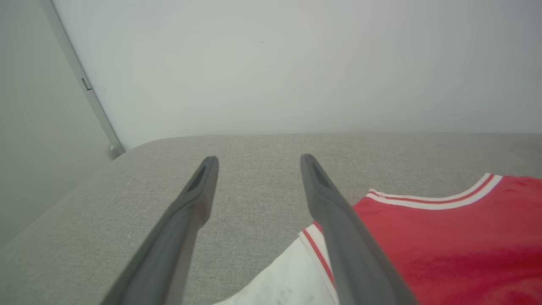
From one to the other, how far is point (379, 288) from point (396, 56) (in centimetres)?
54.9

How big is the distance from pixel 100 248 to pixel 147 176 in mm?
128

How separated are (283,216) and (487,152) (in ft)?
1.04

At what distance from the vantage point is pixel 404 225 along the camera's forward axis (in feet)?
0.64

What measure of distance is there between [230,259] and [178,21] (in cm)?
54.5

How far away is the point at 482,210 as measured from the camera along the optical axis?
0.20 metres

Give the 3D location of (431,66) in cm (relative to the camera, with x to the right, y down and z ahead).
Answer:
(37.1, -18.5, 46.7)

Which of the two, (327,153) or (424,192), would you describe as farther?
(327,153)

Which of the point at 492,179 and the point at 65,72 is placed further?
the point at 65,72

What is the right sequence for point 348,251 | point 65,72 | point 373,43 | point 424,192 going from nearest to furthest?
point 348,251, point 424,192, point 373,43, point 65,72

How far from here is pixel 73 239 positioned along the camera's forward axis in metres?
0.23

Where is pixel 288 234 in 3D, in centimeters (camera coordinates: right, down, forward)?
(1.6, 8.7, 20.2)

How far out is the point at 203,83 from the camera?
56.4 cm

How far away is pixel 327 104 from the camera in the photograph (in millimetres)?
545

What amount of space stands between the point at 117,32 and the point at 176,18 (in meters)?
0.18

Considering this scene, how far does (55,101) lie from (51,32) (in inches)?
7.14

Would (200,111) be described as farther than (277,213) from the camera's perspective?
Yes

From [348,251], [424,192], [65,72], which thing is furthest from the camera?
[65,72]

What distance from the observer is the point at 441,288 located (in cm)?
14.6

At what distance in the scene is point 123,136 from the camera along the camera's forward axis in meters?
0.70

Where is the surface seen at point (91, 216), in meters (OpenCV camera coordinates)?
(-0.232, 0.091, 0.256)

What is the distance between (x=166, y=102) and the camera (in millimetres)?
612

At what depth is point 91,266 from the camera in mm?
193
